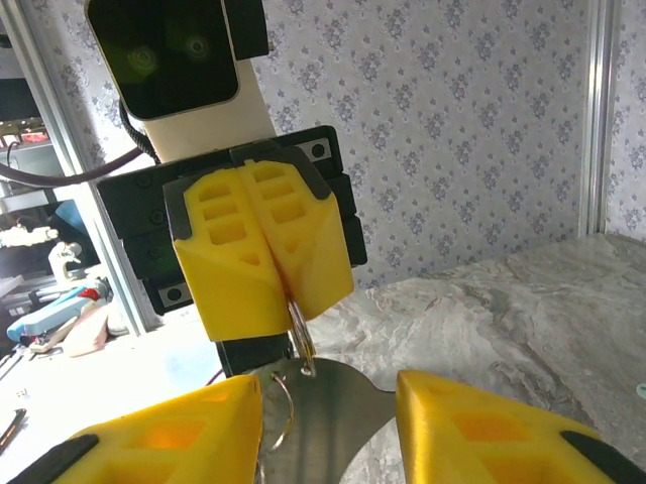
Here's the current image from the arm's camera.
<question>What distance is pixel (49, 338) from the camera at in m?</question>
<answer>0.820m</answer>
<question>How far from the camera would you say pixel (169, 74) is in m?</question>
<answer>0.138m</answer>
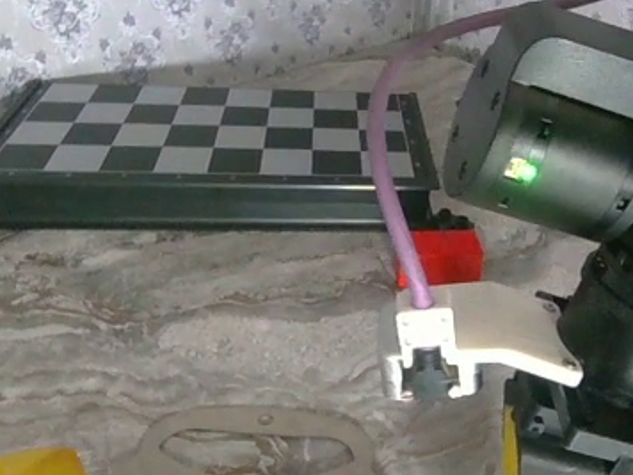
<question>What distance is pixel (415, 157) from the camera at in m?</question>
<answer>0.574m</answer>
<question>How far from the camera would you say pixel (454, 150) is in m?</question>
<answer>0.250m</answer>
